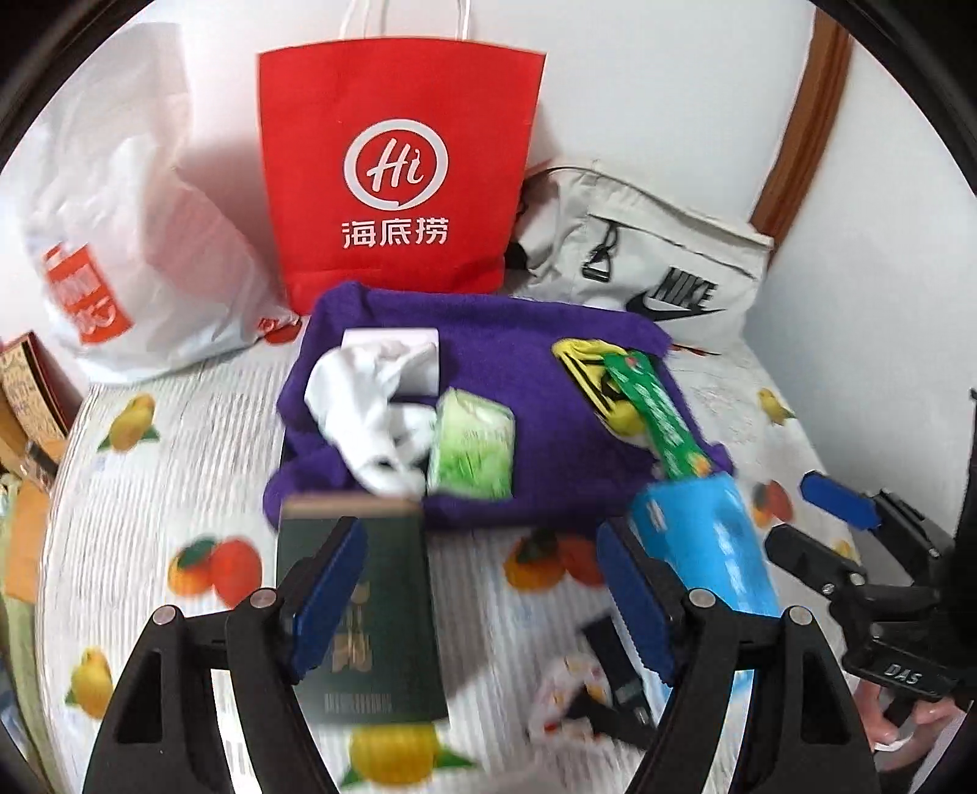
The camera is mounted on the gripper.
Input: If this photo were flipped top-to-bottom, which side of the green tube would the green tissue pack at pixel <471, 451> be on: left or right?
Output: left
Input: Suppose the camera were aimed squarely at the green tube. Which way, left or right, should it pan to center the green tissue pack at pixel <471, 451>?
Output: left
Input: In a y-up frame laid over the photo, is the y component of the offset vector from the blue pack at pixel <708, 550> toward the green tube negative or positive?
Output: positive
